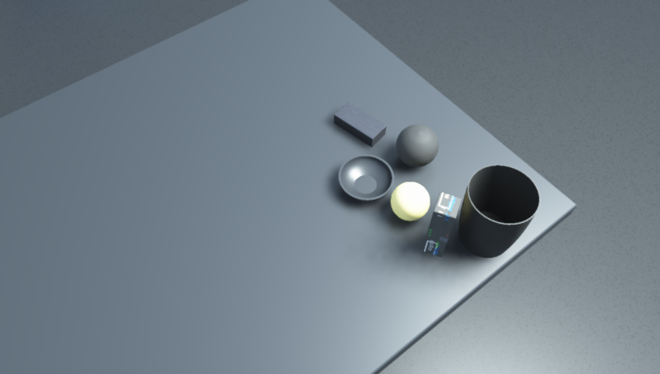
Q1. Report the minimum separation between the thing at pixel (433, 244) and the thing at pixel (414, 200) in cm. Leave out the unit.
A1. 1.7

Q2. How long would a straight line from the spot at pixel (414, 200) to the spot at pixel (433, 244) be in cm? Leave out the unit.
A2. 6.7

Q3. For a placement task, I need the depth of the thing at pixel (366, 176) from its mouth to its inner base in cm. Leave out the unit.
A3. 2.1

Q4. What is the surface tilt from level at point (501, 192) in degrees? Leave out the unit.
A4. 85

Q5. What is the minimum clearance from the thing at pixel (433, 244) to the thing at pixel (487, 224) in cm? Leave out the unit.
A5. 0.9

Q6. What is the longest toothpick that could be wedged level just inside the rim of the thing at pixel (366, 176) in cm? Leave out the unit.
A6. 7.9

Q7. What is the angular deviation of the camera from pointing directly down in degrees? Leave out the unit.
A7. 34

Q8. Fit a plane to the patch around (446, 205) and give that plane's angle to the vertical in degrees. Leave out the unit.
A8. 90

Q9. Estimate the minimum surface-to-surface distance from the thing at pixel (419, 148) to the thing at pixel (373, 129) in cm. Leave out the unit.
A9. 3.4

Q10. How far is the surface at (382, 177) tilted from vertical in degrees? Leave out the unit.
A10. 57

